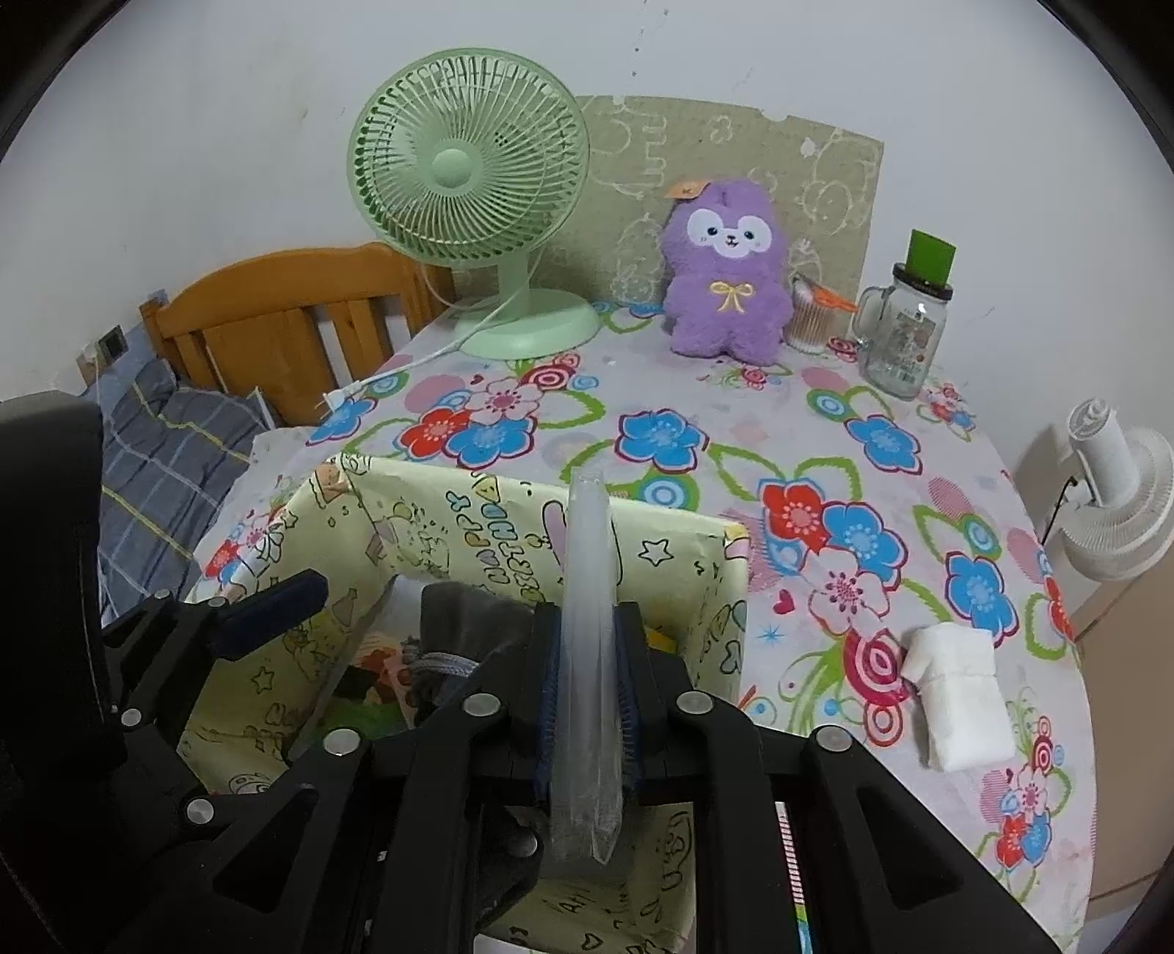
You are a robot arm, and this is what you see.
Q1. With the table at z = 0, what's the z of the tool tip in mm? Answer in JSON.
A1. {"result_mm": 105}

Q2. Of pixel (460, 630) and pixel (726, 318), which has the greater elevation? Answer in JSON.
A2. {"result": "pixel (460, 630)"}

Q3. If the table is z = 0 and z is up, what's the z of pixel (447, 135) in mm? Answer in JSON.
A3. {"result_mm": 242}

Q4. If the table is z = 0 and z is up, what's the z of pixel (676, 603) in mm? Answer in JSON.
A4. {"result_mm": 51}

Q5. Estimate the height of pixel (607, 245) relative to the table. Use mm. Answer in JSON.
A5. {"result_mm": 80}

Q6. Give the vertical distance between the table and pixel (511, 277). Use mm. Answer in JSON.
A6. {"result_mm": 72}

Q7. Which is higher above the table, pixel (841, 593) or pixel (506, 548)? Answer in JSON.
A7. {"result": "pixel (506, 548)"}

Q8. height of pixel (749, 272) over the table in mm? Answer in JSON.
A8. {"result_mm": 95}

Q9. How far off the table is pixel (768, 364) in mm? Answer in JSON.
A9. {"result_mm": 0}

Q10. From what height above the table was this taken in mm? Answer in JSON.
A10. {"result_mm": 224}

